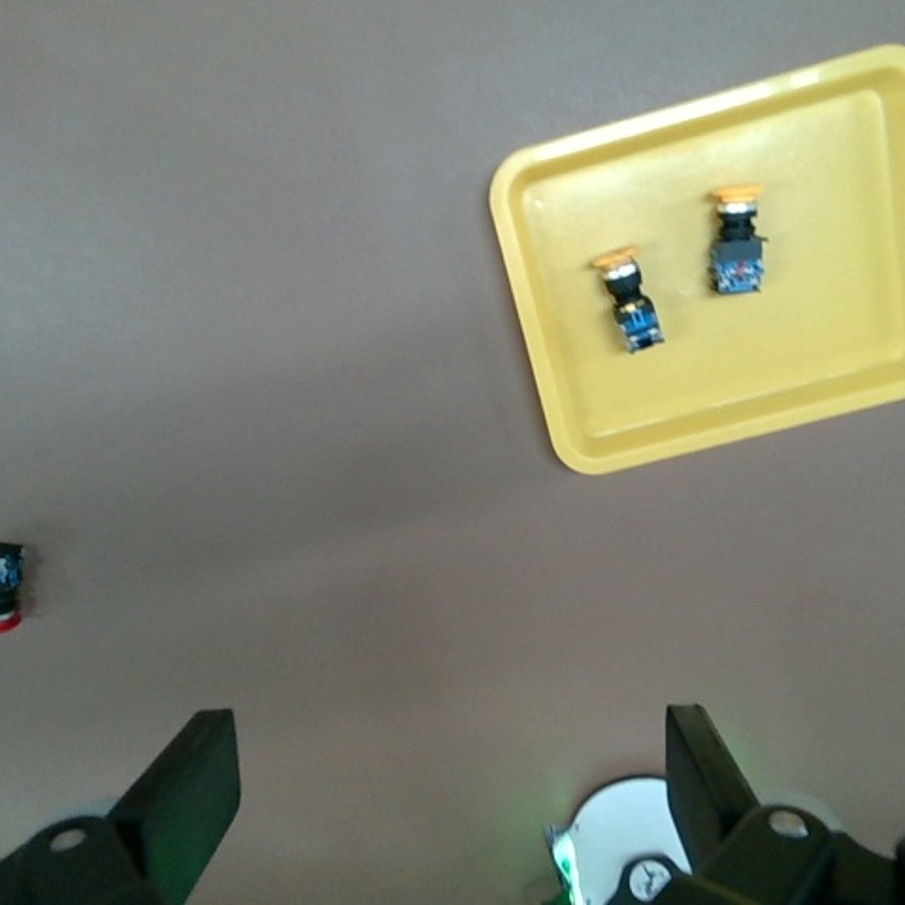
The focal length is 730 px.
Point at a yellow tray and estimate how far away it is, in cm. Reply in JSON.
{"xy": [845, 330], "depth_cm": 60.5}
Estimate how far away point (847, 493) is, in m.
0.649
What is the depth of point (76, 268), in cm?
59.1
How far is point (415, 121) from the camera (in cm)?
55.6
